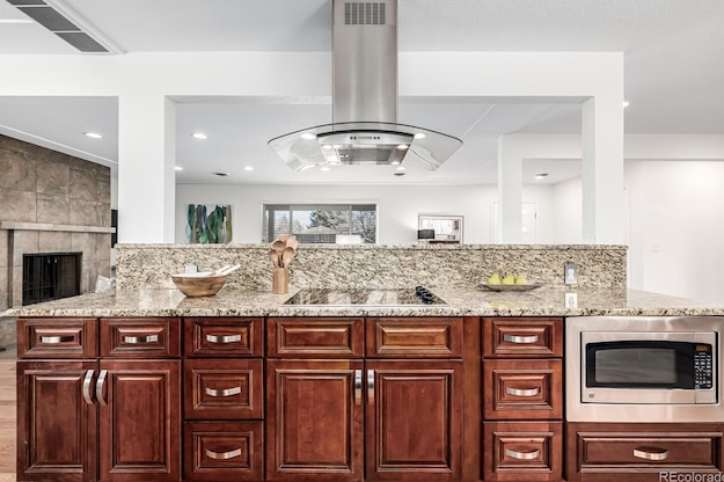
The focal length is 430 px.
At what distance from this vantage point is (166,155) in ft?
8.67

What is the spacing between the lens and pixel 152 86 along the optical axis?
2651 mm

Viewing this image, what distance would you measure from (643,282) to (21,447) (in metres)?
6.90

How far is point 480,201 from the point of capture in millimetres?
8683

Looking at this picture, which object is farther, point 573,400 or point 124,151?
point 124,151

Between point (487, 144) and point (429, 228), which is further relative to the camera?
point (429, 228)

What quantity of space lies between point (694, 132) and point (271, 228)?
22.7 feet

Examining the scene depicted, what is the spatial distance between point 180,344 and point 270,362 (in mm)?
382

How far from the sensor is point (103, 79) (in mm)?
2660

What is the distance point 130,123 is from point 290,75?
1.02 metres

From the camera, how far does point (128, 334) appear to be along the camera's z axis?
1800 millimetres

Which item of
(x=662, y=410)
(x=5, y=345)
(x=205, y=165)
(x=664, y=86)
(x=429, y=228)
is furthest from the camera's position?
(x=429, y=228)

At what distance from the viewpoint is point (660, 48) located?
105 inches

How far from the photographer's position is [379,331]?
181 cm

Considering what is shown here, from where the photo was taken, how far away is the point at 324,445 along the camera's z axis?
1.80 meters

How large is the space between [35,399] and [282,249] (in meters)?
1.24

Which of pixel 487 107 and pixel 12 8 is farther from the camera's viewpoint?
pixel 487 107

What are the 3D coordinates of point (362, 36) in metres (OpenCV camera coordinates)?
(0.00, -1.00, 2.10)

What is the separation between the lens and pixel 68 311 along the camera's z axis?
5.88 feet

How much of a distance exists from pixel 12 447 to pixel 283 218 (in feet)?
21.6

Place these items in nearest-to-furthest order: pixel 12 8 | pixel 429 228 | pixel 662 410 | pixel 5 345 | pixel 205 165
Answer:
pixel 662 410
pixel 12 8
pixel 5 345
pixel 205 165
pixel 429 228

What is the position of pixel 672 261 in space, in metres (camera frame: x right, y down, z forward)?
(4.33, 0.28, 6.01)

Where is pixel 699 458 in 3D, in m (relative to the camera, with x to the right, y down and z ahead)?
(1.42, 0.91, 1.81)
